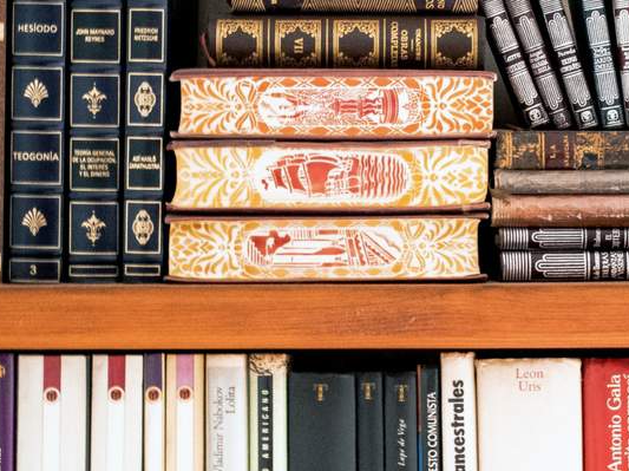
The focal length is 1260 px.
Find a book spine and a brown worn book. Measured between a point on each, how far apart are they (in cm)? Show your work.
Book spine: pixel (344, 44), depth ≈ 90.4 cm
Brown worn book: pixel (600, 210), depth ≈ 91.2 cm
Gap across the image ≈ 22.0 cm
Depth gap = 91.2 - 90.4 = 0.8 cm
Straight-line distance = √(gap across the image² + depth gap²) = √(22.0² + 0.8²) = 22.0 cm
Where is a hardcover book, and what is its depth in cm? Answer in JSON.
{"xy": [335, 103], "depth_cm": 88.9}
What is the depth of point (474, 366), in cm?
90.8
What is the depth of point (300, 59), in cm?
90.7
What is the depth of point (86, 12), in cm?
89.5
